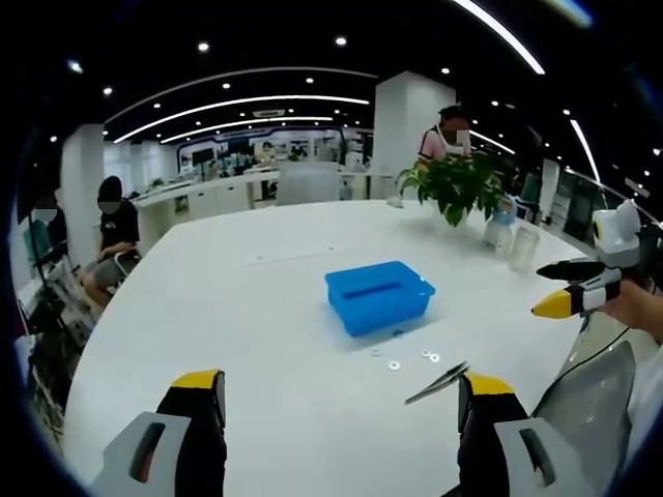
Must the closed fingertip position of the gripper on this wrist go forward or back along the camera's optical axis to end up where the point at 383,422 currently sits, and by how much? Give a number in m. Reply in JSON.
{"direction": "forward", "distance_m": 0.094}

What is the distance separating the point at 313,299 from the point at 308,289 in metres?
0.036

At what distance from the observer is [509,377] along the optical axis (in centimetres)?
23.8

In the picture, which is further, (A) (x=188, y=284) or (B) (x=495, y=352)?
(A) (x=188, y=284)

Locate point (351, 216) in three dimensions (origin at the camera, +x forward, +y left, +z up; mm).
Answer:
(890, -38, 212)

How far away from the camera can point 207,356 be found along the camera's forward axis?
0.276 metres

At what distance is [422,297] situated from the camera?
35.6 centimetres

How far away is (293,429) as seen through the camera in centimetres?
20.0

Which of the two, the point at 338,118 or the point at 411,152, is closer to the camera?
the point at 411,152

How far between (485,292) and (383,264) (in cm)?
26.7

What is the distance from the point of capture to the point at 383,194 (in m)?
3.202

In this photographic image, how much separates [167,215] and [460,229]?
3.915 meters

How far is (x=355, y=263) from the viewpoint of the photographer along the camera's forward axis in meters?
0.546

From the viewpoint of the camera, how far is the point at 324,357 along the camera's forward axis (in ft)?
0.981

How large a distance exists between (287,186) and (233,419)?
1.557 m

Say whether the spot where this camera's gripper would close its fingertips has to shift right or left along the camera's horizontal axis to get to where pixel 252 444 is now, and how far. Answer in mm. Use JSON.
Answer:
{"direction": "left", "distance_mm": 107}

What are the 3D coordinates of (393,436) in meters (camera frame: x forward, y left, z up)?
(0.192, -0.059, -0.195)

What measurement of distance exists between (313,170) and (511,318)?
1556 mm

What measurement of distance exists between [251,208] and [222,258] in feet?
7.718

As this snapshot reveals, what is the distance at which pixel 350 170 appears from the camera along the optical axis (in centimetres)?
304.6

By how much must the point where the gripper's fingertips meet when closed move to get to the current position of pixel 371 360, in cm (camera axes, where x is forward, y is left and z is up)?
(18.0, -3.9, -7.7)

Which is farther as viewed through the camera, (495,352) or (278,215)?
(278,215)

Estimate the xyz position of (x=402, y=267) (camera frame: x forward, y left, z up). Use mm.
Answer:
(441, -124, 0)

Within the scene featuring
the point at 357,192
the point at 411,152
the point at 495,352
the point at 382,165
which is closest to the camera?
the point at 495,352

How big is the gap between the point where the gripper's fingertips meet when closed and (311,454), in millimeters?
161

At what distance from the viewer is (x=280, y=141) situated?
453.8 centimetres

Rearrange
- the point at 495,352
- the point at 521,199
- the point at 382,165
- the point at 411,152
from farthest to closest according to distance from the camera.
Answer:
1. the point at 382,165
2. the point at 411,152
3. the point at 521,199
4. the point at 495,352
